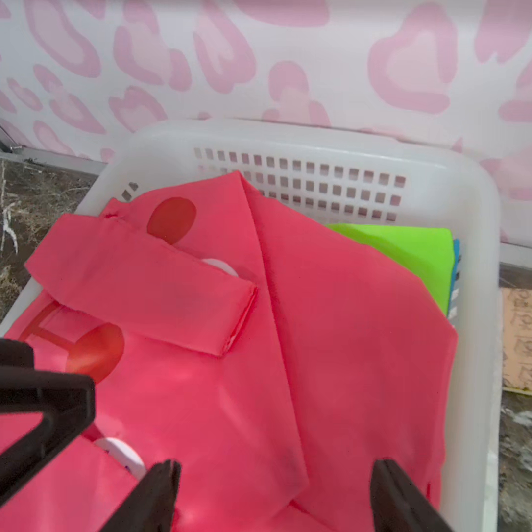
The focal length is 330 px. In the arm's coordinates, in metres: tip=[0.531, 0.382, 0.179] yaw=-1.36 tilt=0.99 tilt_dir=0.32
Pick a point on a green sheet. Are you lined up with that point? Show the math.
Green sheet: at (419, 248)
Where the gripper would land if lowered vertically: (285, 486)
Offset right in the picture: about 0.075 m
Offset up in the picture: about 0.107 m
Picture right, in the arm's axes = (cos(yaw), sin(yaw)) = (cos(-1.36), sin(-1.36)) = (0.209, -0.978)
Picture up, in the arm's axes = (-sin(yaw), cos(yaw)) = (0.978, 0.209)
Move = offset right * picture right + offset up * picture up = 0.075 * (0.209, -0.978) + 0.107 * (0.978, 0.209) = (0.120, -0.051) m
Goal = tip + move = (0.531, 0.382) + (0.120, -0.051) = (0.651, 0.331) m
Length of the move = sqrt(0.120^2 + (-0.051)^2) = 0.130 m
Lined up (within 0.02 m)? 0.130 >= 0.02, so no
